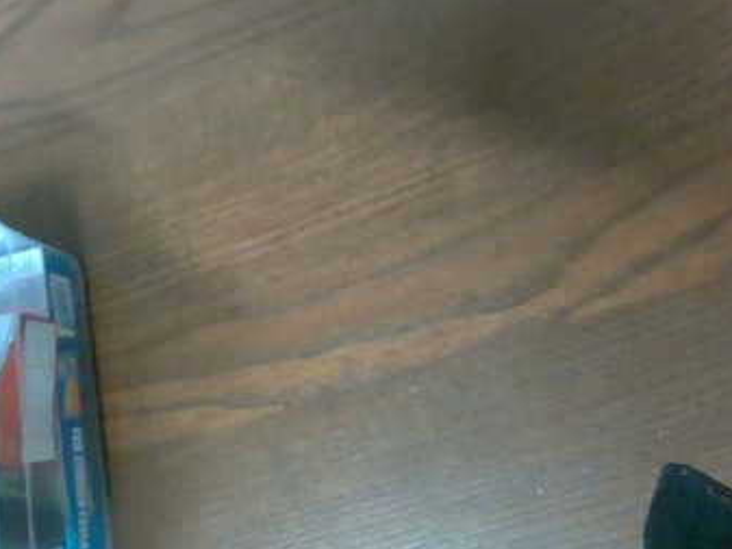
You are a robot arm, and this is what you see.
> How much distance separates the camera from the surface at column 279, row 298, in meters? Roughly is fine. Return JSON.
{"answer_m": 0.35}
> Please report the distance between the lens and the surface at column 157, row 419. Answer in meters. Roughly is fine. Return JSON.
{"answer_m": 0.36}
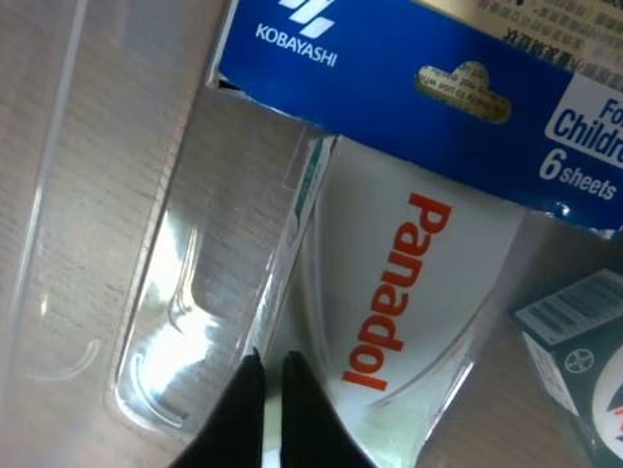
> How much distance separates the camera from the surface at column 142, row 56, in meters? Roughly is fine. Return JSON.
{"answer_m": 0.11}
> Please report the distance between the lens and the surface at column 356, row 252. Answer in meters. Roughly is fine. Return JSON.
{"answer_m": 0.10}
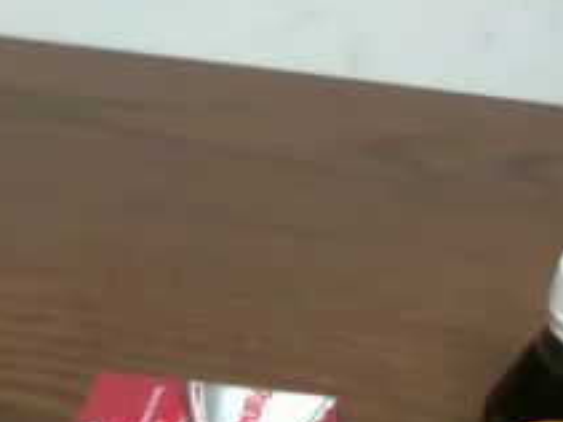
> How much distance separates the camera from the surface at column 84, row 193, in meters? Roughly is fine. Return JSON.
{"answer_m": 0.48}
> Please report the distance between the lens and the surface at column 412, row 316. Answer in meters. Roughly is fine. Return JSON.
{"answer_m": 0.40}
